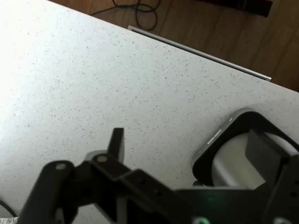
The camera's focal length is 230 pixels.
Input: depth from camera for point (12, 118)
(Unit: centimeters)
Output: Roughly 48.4cm
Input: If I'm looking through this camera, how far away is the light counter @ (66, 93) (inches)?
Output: Roughly 18.1in
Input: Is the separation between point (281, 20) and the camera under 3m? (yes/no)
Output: Yes
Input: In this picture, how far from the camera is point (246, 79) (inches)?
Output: Roughly 17.3in
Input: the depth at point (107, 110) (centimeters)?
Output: Roughly 46.7cm
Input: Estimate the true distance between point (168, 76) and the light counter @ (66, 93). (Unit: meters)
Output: Roughly 0.209m
